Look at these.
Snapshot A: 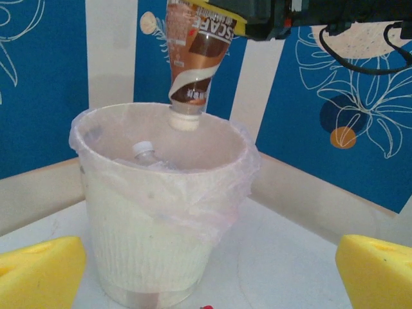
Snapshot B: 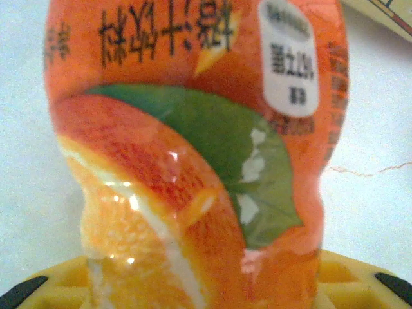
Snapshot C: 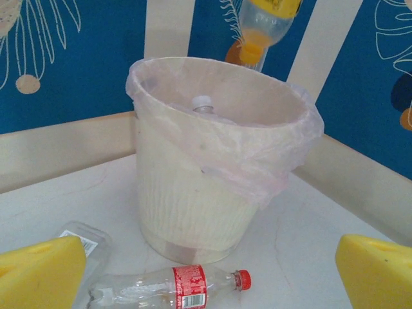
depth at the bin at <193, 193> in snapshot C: 0.333m
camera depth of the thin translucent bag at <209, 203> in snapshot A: 0.304m
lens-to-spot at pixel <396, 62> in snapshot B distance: 0.116m
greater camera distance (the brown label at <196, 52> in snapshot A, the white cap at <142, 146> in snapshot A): the white cap
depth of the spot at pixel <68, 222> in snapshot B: 0.088m
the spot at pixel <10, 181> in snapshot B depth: 0.082m
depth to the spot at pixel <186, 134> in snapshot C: 0.278m
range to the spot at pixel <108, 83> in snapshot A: 0.586m
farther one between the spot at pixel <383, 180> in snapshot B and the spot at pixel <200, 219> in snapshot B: the spot at pixel <383, 180> in snapshot B
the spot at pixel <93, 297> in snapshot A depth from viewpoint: 0.441m
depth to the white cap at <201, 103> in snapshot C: 0.386m
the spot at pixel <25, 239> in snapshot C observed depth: 0.432m
